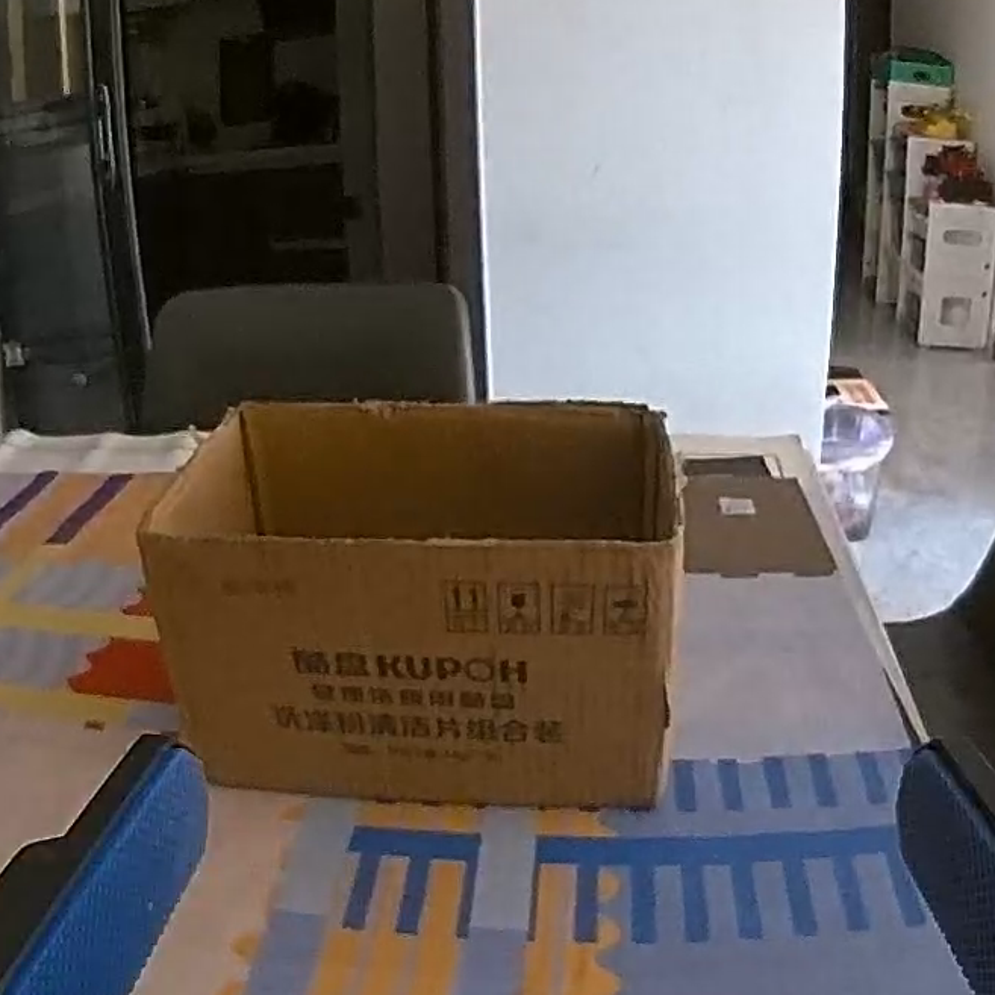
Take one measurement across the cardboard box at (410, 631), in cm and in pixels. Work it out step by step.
True size ≈ 20.8 cm
Opposite edges: (410, 403), (410, 801)
Size in pixels = 801 - 403 = 398 px
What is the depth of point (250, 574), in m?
0.375
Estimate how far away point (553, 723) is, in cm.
40.1
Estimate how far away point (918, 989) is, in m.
0.318
